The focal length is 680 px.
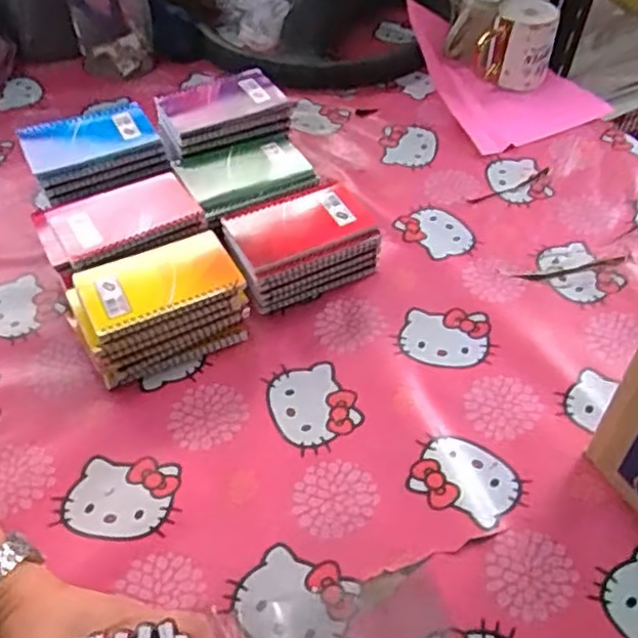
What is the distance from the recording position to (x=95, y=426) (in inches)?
22.87

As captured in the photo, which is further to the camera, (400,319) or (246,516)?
(400,319)

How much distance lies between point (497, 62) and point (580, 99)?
12.0cm

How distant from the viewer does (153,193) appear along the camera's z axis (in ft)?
2.25

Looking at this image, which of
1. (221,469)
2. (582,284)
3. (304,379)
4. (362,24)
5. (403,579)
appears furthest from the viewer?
(362,24)

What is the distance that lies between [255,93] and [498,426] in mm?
463

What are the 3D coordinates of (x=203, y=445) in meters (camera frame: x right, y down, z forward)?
(-0.096, 0.106, 0.571)

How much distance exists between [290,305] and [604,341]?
29.8cm

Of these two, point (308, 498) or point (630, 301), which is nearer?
point (308, 498)

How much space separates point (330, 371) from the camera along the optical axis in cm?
61.5

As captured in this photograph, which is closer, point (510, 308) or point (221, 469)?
point (221, 469)

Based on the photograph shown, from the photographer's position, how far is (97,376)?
24.10 inches

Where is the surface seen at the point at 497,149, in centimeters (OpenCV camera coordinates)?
(21.7, -20.7, 82.5)

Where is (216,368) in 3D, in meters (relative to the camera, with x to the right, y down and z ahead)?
(-0.093, 0.044, 0.619)

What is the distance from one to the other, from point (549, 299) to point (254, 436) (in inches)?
12.78

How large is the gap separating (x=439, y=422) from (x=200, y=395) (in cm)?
20.9

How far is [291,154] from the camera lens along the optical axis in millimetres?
747

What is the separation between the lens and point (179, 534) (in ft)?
1.70

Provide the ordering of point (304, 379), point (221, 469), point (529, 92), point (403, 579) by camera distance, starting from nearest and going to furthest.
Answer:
1. point (403, 579)
2. point (221, 469)
3. point (304, 379)
4. point (529, 92)

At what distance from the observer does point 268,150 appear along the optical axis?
2.443 feet

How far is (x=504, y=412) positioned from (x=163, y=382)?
0.30 metres

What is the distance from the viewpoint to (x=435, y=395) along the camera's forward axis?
0.60 metres

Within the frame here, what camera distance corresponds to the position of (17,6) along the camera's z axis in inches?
35.37
